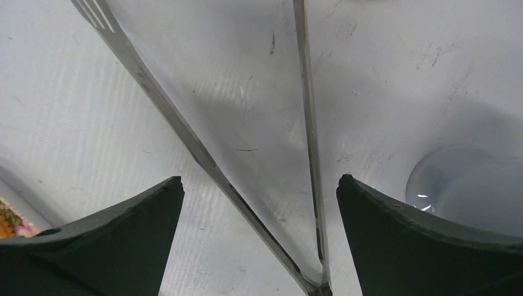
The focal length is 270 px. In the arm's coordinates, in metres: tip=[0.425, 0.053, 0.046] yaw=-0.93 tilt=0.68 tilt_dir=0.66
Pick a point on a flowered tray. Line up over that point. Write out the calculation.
Flowered tray: at (15, 225)
Spot straight below the gripper: (260, 167)
Gap right in the picture ≈ -0.173 m
Gap up in the picture ≈ -0.041 m
Picture right, in the arm's axes = (cos(yaw), sin(yaw)) = (cos(-0.93), sin(-0.93)) = (0.598, -0.802)
Picture up, in the arm's axes = (-sin(yaw), cos(yaw)) = (0.802, 0.598)
Move = gap right · picture right + gap up · picture up = -0.173 · (0.598, -0.802) + (-0.041) · (0.802, 0.598) = (-0.136, 0.114) m
Target = tip + move = (0.425, 0.053) + (-0.136, 0.114) = (0.289, 0.167) m
Distance to move = √((-0.136)² + 0.114²) = 0.177 m
Already lined up (within 0.02 m)? 0.177 ≥ 0.02, so no
